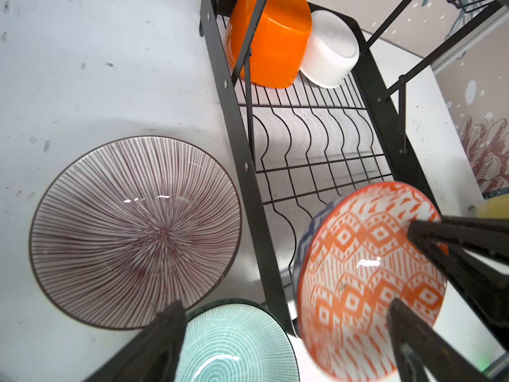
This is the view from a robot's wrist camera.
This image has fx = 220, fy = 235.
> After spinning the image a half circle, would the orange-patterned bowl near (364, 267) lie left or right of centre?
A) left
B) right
A
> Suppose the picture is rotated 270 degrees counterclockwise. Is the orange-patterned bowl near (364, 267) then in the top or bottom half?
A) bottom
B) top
A
